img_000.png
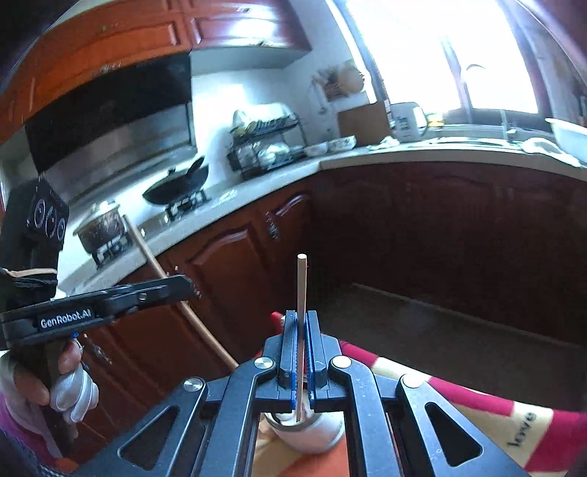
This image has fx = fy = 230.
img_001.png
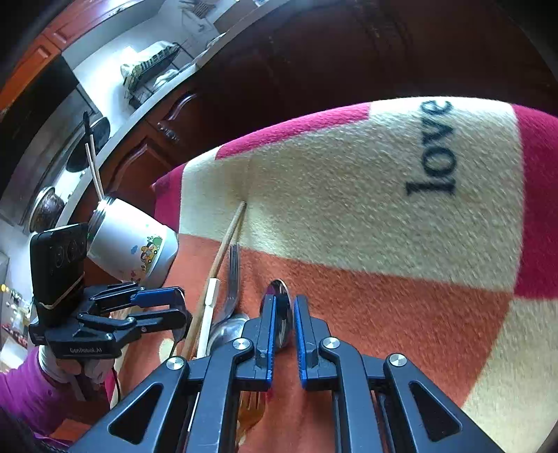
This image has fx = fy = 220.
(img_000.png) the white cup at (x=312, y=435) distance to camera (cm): 23.0
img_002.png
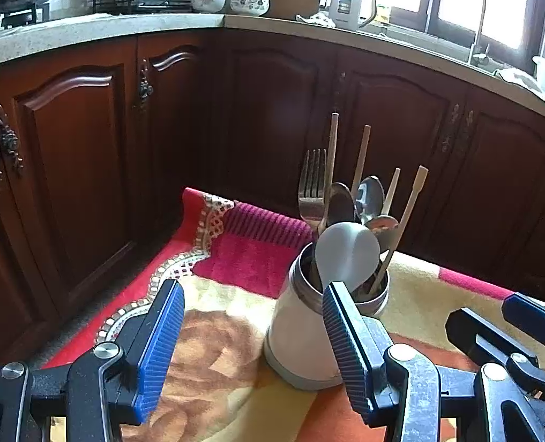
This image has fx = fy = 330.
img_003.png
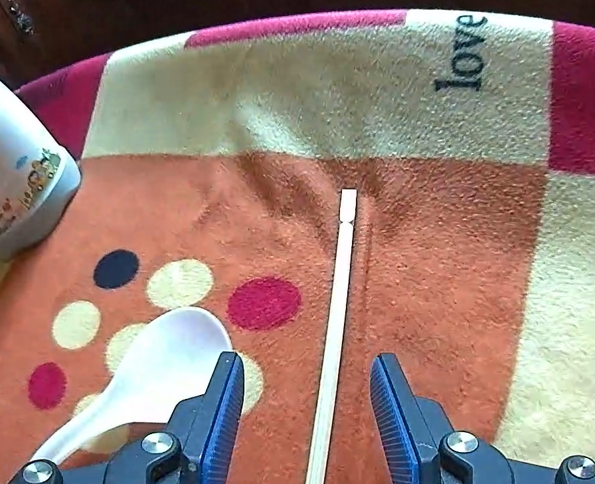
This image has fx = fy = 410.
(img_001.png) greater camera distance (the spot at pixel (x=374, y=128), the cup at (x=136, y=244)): cup at (x=136, y=244)
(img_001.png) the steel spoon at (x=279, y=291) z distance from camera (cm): 13.1
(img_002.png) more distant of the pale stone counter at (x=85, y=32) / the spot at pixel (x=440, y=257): spot at pixel (x=440, y=257)
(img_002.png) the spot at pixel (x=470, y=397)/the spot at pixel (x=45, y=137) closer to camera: spot at pixel (x=470, y=397)
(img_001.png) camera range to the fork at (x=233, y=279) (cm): 16.8
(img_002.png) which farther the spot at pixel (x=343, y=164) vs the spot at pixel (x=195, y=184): spot at pixel (x=195, y=184)
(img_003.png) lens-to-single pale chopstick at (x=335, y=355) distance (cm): 16.2
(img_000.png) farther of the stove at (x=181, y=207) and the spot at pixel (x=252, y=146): spot at pixel (x=252, y=146)
